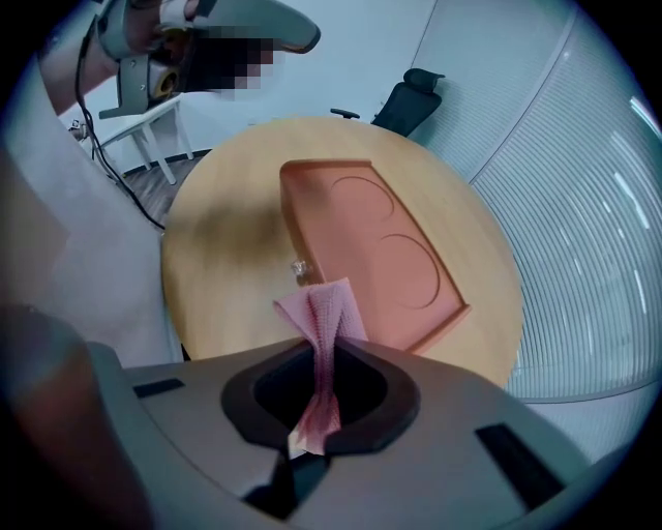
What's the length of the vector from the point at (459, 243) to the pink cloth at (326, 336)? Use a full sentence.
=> distance from the point at (459, 243) to the pink cloth at (326, 336) is roughly 37.1 cm
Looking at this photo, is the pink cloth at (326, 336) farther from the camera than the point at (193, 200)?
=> no
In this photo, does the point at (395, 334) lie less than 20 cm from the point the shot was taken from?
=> yes
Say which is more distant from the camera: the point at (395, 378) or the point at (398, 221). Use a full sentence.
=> Out of the point at (395, 378) and the point at (398, 221), the one further from the camera is the point at (398, 221).
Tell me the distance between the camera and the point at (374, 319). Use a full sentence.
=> The camera sees the point at (374, 319) at a depth of 12.6 cm.
